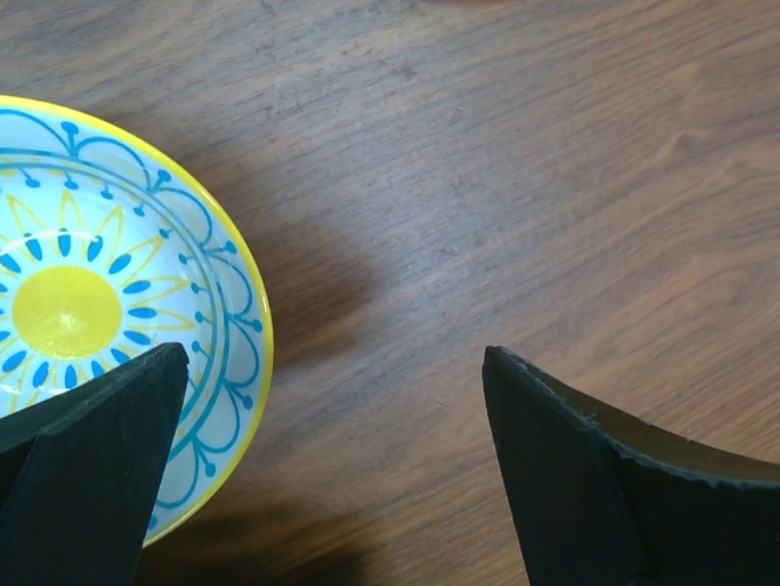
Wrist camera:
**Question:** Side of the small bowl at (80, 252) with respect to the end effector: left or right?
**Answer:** Left

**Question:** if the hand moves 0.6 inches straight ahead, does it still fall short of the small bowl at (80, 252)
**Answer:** Yep

